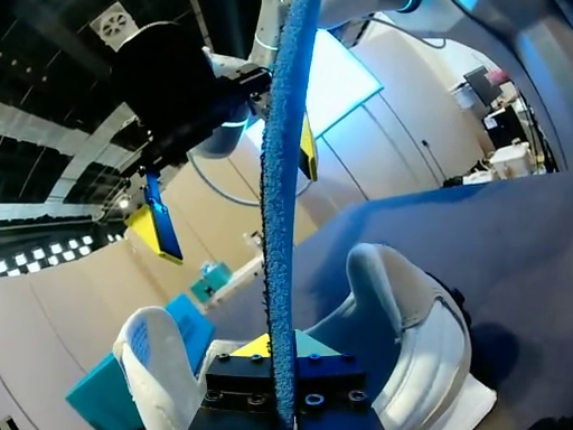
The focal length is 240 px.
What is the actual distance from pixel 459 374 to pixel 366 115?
2.343 metres

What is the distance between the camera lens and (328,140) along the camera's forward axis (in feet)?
6.884

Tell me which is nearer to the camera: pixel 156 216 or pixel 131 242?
pixel 156 216

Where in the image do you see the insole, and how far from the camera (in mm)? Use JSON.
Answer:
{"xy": [283, 190], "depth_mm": 54}

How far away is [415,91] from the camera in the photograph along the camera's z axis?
6.559 feet

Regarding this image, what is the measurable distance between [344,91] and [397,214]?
1262mm

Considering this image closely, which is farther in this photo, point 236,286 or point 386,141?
point 386,141

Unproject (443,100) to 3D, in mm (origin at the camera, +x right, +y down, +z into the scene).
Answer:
(1720, -1332, 1978)

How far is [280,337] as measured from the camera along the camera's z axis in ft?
0.199

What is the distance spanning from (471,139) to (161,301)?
4.015 meters

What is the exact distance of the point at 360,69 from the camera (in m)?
1.293

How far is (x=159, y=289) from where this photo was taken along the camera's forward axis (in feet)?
7.804

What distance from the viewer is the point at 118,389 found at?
23.6 centimetres

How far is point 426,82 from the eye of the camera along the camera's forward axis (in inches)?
77.63

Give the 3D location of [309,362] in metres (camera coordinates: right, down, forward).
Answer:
(0.008, 0.053, 0.074)

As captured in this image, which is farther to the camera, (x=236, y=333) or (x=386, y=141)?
(x=386, y=141)

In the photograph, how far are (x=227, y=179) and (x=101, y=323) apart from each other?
186.8 cm

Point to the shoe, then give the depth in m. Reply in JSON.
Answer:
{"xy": [417, 342], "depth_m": 0.064}

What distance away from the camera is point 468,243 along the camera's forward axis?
0.717 feet
